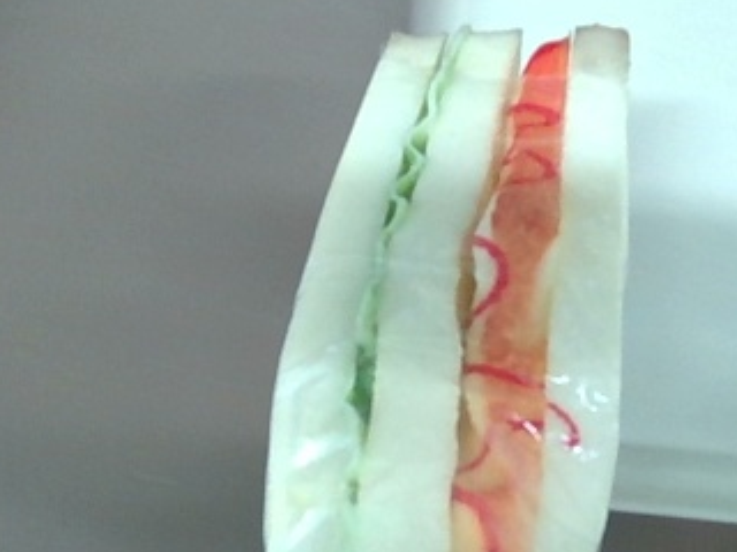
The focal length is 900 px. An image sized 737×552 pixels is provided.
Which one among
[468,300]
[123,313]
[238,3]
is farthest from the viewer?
[123,313]

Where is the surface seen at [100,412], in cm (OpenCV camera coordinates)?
(-8.6, 4.5, 30.4)

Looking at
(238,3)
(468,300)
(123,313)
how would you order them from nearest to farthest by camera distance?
(468,300), (238,3), (123,313)

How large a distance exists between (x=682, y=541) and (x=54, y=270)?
21.9 centimetres

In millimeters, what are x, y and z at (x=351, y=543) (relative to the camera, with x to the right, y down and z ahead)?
(-2, 30, 100)

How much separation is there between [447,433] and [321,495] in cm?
1.6

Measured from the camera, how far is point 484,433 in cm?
10.2

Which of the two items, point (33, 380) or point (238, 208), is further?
point (33, 380)

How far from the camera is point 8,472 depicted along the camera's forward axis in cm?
31.6

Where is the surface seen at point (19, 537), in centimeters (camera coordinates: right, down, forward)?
(-11.9, 9.1, 32.3)

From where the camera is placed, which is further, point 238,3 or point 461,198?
point 238,3

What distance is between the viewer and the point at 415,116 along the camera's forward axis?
13.2 cm

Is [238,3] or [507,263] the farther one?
[238,3]

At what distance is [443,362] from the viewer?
0.346ft

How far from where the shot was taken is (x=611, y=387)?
106 mm

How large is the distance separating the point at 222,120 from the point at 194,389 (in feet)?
0.285

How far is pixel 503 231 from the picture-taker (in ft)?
0.376

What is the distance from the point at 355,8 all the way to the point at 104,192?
9.4cm

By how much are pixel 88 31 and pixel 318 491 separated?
0.204 m

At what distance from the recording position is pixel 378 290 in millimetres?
112

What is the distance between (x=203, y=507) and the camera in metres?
0.308

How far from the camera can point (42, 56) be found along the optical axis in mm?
274

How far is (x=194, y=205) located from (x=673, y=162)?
142mm
